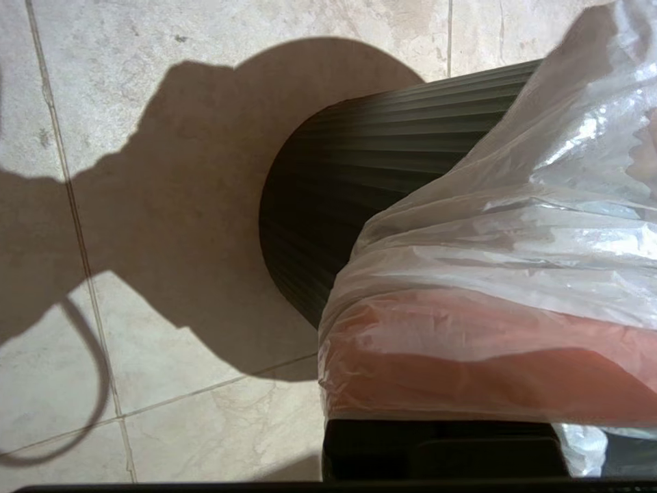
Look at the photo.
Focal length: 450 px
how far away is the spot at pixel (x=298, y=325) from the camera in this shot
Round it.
38cm.
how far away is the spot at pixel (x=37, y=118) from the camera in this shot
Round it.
29cm.
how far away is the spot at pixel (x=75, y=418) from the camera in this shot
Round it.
32cm.
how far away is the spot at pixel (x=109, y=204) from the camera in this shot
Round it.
30cm.
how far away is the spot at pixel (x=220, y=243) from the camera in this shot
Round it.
34cm.
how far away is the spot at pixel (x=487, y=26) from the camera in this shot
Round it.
39cm.
